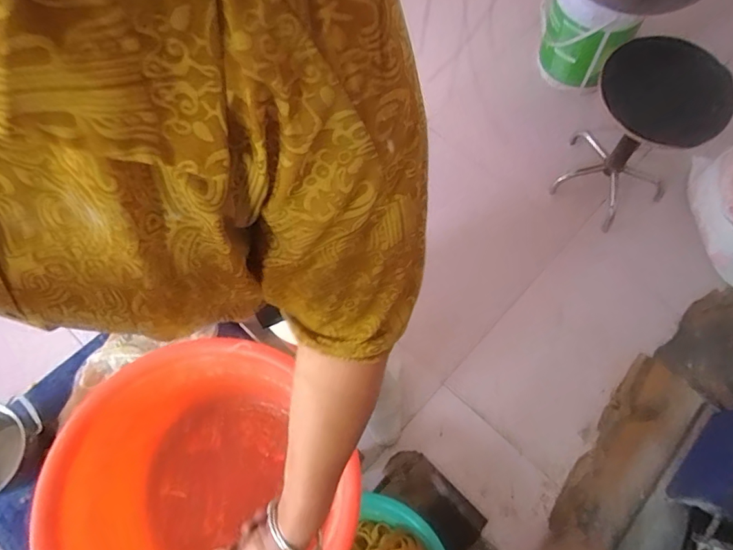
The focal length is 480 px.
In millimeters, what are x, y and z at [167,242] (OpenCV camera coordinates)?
(-104, -16, 265)

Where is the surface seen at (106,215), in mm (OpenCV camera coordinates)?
(-118, -26, 232)

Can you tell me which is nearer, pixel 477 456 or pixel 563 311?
pixel 477 456

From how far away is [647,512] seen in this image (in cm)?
106.7

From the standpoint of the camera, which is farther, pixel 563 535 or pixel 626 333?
pixel 626 333

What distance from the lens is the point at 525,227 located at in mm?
1423

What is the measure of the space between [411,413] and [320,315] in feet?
3.10

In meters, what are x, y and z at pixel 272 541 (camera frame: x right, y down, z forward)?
(-0.091, 0.261, 0.454)

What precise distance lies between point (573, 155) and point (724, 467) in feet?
3.13

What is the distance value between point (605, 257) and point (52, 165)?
1384 millimetres

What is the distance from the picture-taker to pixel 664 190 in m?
1.36

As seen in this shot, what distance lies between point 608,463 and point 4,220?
129.2cm

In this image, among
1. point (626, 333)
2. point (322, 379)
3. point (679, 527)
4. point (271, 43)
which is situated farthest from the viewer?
point (626, 333)

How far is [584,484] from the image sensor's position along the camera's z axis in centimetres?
112.3

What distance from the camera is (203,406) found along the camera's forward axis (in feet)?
2.79

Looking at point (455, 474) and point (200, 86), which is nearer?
point (200, 86)

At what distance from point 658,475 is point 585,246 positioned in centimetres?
64.1

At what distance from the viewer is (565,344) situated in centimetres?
126.8

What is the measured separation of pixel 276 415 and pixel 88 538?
31.1cm

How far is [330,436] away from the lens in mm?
456

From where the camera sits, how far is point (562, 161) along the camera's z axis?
58.97 inches

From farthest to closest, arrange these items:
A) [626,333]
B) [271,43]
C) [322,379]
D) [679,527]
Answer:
[626,333], [679,527], [322,379], [271,43]

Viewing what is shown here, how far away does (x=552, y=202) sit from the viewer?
1.43 m
